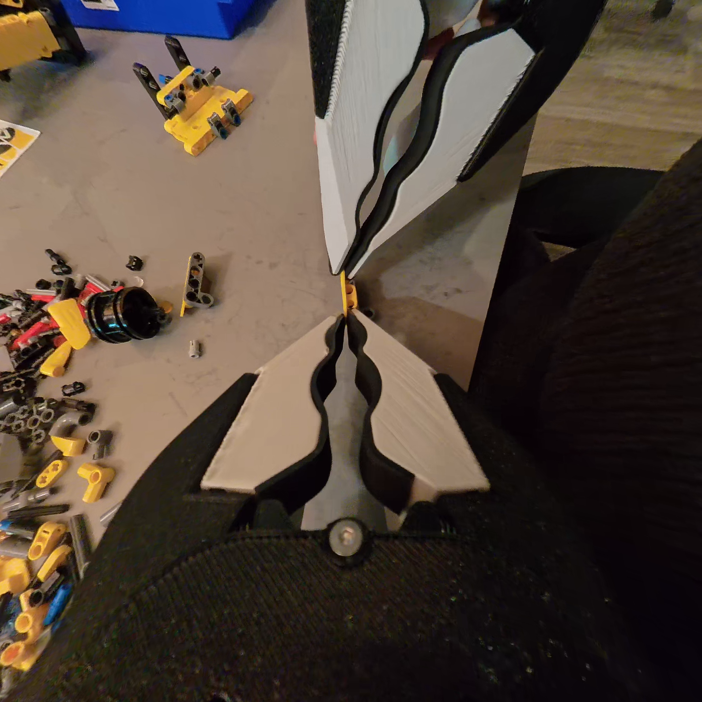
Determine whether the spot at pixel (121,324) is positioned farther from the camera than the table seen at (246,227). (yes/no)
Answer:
No
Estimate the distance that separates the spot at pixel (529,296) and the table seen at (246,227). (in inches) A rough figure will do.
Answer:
About 7 in apart.
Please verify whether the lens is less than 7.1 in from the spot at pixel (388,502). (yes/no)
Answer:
Yes
